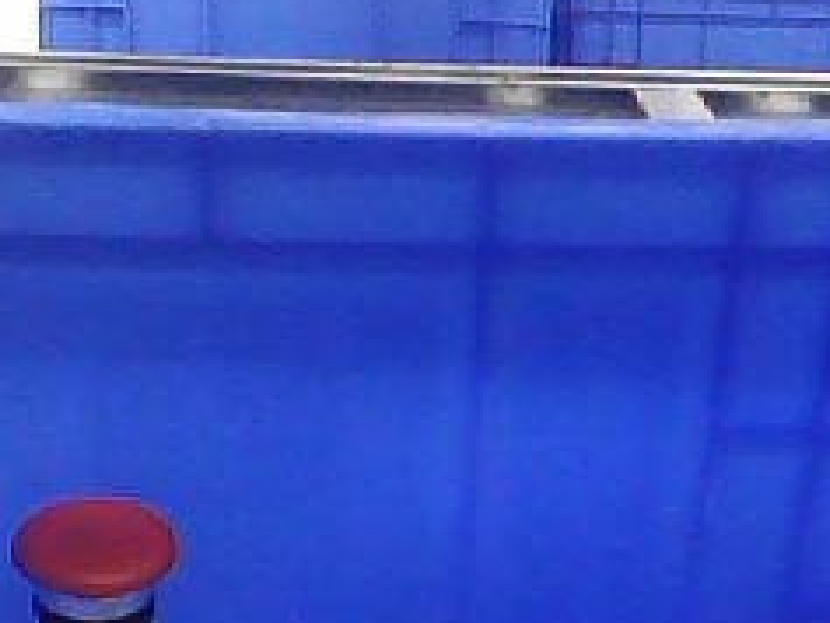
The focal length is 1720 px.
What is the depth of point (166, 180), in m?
0.421
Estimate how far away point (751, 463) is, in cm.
46.6
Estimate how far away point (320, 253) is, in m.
0.431
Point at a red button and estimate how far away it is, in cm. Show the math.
Position in the image: (82, 547)
Edges: (12, 547), (176, 547)
Apparent size = 176 - 12 = 164 px
Physical size ≈ 3.8 cm
Distance = focal length × physical size / apparent size = 1720 × 3.8 / 164 = 39.9 cm
